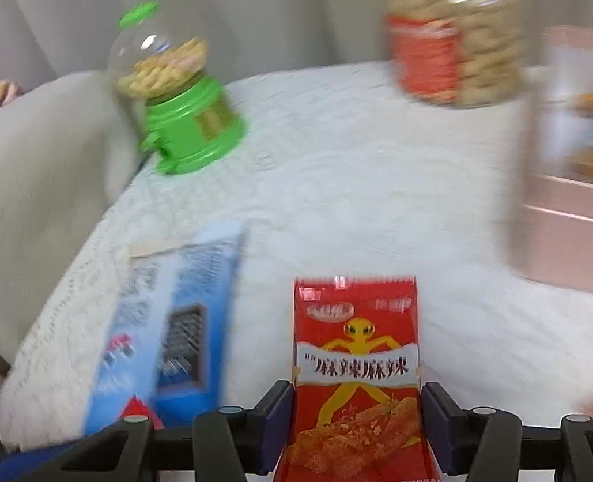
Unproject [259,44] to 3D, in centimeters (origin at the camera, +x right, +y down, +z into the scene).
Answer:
(-4.6, -21.2, 43.2)

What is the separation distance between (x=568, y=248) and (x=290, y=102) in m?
0.315

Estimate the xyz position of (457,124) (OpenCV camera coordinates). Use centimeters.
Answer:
(11.6, -8.8, 29.3)

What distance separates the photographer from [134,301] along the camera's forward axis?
25.3 centimetres

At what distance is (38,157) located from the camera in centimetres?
32.9

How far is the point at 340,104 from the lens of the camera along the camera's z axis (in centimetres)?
37.7

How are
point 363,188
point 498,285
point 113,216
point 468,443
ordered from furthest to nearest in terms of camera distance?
point 113,216 > point 363,188 > point 498,285 > point 468,443

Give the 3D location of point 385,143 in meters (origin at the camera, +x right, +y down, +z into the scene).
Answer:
(0.063, -0.071, 0.300)

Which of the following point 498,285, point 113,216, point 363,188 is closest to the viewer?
point 498,285

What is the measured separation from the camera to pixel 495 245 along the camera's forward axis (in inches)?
8.31

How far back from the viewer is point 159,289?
253 millimetres

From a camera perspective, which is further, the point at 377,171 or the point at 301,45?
the point at 301,45

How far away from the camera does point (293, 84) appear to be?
17.44 inches

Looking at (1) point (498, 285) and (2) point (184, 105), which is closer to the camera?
(1) point (498, 285)

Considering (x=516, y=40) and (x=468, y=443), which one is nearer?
(x=468, y=443)

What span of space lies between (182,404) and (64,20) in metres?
0.506

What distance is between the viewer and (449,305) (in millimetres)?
200

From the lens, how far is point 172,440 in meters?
0.079

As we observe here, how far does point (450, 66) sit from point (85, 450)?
31.9 cm

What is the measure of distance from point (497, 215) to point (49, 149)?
364mm

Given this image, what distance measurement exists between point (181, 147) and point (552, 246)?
301 mm

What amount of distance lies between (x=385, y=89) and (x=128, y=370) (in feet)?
1.030

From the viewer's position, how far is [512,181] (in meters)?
0.231
